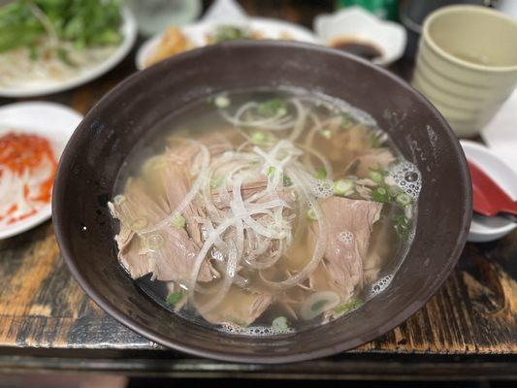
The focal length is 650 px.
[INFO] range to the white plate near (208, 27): 533 mm.
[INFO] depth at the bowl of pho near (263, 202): 362 mm.
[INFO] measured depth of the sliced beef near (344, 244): 354 mm.
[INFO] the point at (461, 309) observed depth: 365 mm.
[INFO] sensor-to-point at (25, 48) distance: 508 mm.
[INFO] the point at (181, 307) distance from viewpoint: 337 mm.
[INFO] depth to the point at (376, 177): 386 mm.
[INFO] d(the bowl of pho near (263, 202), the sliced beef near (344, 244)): 51 mm.
